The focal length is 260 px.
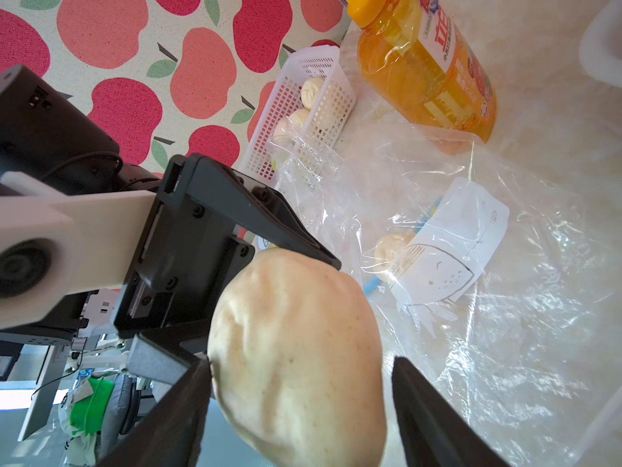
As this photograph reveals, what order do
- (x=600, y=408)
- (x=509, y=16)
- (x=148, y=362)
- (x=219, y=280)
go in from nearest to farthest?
(x=148, y=362)
(x=219, y=280)
(x=600, y=408)
(x=509, y=16)

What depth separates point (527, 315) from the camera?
10.50 inches

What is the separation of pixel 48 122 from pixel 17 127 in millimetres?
12

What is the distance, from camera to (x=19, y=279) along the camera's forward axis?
0.07 meters

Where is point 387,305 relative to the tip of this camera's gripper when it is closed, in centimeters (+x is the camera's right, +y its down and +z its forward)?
(11.2, 4.8, 28.6)

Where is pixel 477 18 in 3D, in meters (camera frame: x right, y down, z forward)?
(0.244, -0.295, 0.388)

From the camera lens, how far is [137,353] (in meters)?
0.12

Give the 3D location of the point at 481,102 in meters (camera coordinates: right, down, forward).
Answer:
(0.194, -0.140, 0.305)

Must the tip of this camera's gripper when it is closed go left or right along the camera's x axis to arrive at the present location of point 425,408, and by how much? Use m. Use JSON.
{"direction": "right", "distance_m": 0.037}

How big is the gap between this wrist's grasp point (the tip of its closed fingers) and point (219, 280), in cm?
7.8

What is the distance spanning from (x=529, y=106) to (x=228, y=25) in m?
0.61

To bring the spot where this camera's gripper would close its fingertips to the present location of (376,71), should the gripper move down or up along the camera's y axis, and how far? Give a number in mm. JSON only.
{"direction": "up", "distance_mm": 199}

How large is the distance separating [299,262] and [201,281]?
7.0 cm

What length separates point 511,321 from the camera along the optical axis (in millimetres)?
275

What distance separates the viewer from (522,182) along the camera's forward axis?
297mm

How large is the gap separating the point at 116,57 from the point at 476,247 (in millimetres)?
714

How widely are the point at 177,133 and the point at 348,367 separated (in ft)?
2.25

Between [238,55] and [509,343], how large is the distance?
0.71 metres

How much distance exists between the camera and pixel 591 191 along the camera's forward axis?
255 millimetres

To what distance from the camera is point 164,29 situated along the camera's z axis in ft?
1.72

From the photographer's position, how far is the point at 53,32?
1.466 feet

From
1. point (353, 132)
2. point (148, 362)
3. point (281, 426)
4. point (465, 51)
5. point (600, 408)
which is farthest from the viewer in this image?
point (353, 132)

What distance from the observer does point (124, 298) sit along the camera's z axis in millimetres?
124

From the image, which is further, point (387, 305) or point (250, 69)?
point (250, 69)

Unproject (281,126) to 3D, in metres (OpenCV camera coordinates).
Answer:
(-0.072, -0.242, 0.622)

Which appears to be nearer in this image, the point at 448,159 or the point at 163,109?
the point at 448,159

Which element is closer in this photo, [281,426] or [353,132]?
[281,426]
